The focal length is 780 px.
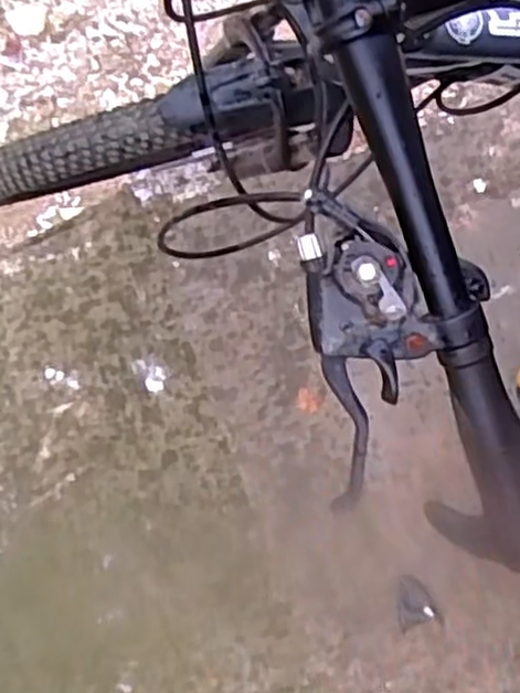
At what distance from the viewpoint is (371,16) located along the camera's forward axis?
1.068 ft

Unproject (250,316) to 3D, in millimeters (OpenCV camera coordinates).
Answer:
(-11, -47, 1120)

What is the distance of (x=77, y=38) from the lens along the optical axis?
1.204 m

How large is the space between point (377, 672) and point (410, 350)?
0.798m

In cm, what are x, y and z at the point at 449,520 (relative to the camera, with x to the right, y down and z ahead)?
(10.2, 9.0, 42.3)

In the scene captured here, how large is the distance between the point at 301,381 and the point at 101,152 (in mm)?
510

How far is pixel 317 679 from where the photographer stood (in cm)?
104.3

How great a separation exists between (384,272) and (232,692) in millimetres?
838

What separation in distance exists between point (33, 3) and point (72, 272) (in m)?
0.442

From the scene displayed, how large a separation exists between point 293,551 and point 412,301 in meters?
0.735

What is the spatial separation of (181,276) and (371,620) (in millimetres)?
524

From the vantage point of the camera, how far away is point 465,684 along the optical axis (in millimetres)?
1036

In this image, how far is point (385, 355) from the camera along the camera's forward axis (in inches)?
14.93

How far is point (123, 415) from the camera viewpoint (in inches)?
44.32

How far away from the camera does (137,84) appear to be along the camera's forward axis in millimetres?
1191

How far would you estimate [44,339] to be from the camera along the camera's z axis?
1.146 m

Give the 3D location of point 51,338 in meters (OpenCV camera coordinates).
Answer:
(-0.284, -0.019, 1.145)

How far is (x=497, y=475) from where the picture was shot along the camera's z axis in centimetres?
38.2
